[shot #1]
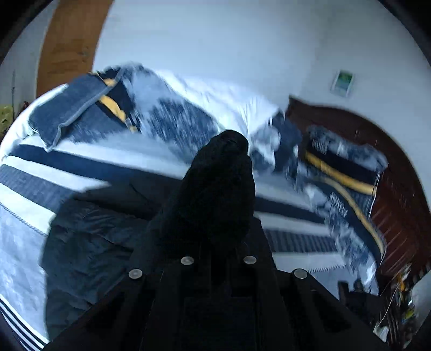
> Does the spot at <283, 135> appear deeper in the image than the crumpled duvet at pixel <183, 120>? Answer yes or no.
Yes
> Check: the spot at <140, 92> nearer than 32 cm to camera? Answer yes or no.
No
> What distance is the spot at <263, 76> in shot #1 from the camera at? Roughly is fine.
Roughly 147 cm from the viewpoint.
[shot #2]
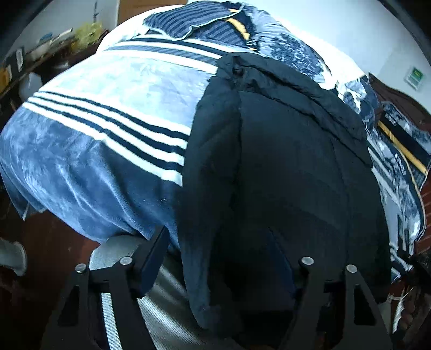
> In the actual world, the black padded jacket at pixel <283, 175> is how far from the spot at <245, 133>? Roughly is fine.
It's about 8 cm.
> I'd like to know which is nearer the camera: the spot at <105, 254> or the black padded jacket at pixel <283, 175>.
That would be the spot at <105, 254>.
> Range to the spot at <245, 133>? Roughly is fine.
Estimated at 22 cm.
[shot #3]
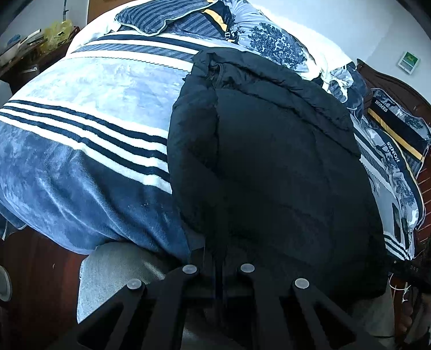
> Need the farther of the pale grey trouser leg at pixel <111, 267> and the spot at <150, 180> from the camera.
The spot at <150, 180>, it's more distant.
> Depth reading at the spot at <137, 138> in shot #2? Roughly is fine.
Its depth is about 21 cm.
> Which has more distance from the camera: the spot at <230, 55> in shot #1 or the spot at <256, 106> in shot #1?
The spot at <230, 55> in shot #1 is deeper.
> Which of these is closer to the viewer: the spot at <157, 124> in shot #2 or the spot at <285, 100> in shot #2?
the spot at <157, 124> in shot #2
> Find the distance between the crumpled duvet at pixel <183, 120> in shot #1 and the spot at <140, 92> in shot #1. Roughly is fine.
Looks like 26 cm.
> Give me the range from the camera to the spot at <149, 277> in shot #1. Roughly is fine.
Roughly 7 cm from the viewpoint.
